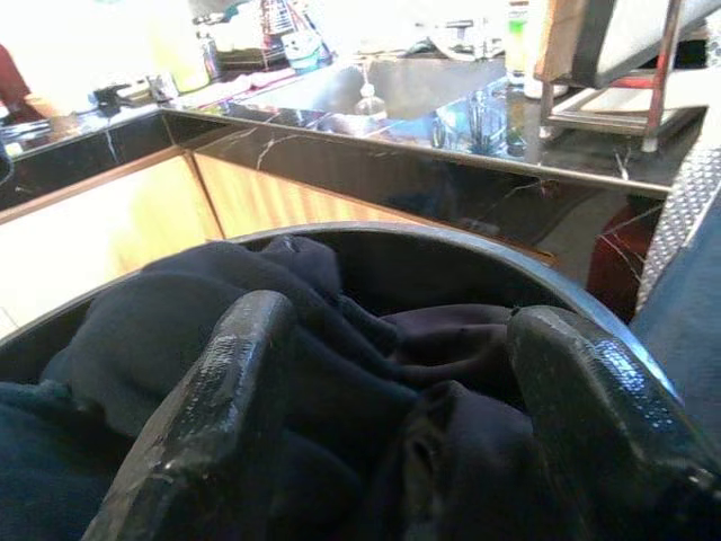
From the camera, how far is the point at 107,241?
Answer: 1087 mm.
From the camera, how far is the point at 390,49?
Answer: 1138 mm.
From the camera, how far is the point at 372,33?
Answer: 1149 mm.
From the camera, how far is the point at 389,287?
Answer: 234 mm.
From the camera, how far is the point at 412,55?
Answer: 1080 mm.
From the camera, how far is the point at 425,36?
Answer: 1051 mm.
